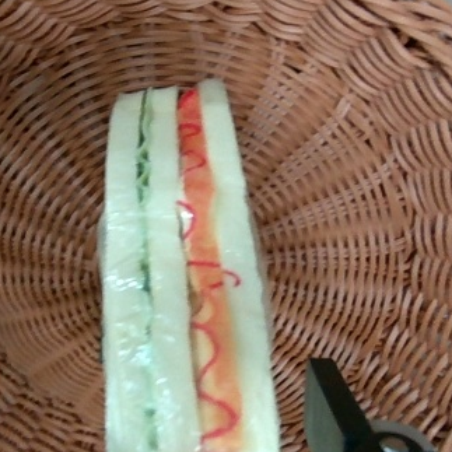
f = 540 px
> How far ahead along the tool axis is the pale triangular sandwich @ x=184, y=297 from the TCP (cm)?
1.4 centimetres.
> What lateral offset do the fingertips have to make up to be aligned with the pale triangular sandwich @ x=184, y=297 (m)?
Right by 0.010 metres.
